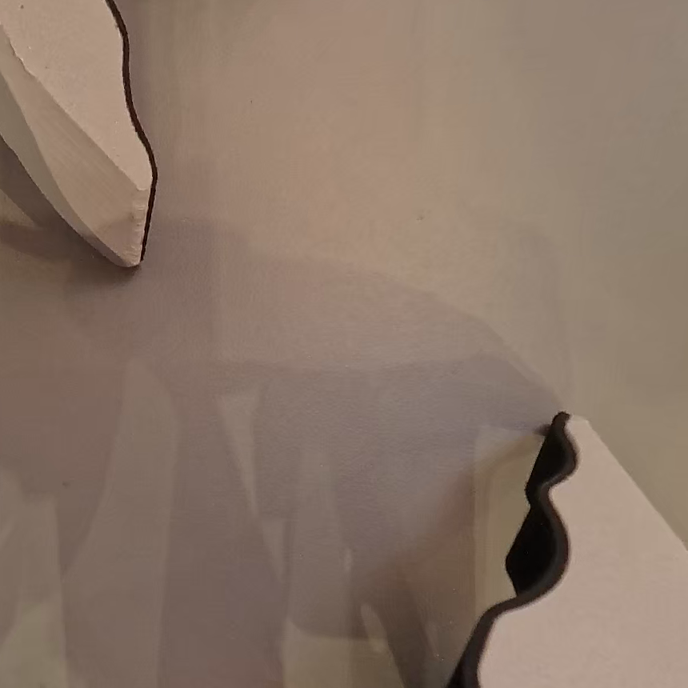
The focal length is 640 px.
[request] Let me know the depth of pixel (379,531). Answer in a sentence.
[reply] That's 0.139 metres.
[request] Let me know the depth of pixel (128,205). Answer in a sentence.
[reply] That's 0.127 metres.
[request] Let me know the depth of pixel (627,562). Answer in a sentence.
[reply] That's 0.095 metres.
[request] Let me know the depth of pixel (186,570). Answer in a sentence.
[reply] That's 0.127 metres.
